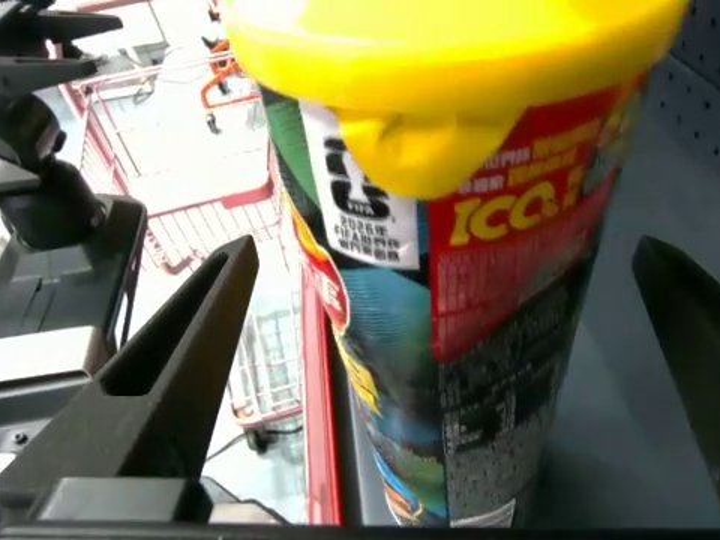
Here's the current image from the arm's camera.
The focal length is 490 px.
### What's the distance to the spot at (543,215) from the camera position, in cm?
7.5

### What's the distance to the spot at (35,422) from the camera position, in cm?
45.8

### What's the distance to the spot at (618,311) from the camera position, in cm?
26.2

### What's the distance to the spot at (492,290) from the camera position, in cm?
8.5

### What's the distance to the spot at (588,234) from the camera position, in cm?
8.9

### What's the distance to the spot at (645,399) from the camera position, in cm?
22.1

### Report the depth value at the spot at (471,491). Answer in cm.
14.7

### Estimate, in the real 3D scene, the distance from the spot at (645,399) to the spot at (543,215). Answer in cm.
19.4

